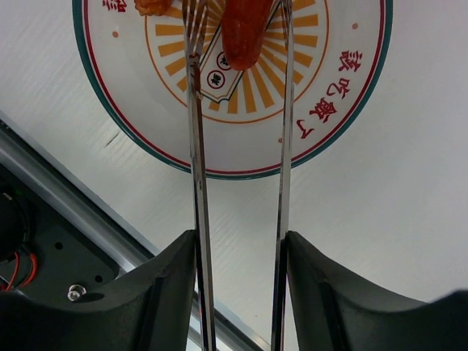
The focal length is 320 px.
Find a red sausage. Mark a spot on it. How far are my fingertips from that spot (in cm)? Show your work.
Where the fingertips would meet: at (241, 238), depth ≈ 14.9 cm
Red sausage: at (246, 16), depth ≈ 19.2 cm
Forward = object depth - fingertip depth = 19.2 - 14.9 = 4.3 cm
Right of the fingertips ≈ 0.3 cm
Down from the fingertips ≈ -13.0 cm
Total distance = √(forward² + right² + down²) = √(4.3² + 0.3² + (-13.0)²) = 13.7 cm
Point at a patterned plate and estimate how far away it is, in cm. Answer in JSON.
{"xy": [131, 52], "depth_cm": 21.3}
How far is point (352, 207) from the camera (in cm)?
25.2
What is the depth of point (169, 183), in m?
0.25
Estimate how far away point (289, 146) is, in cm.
22.4
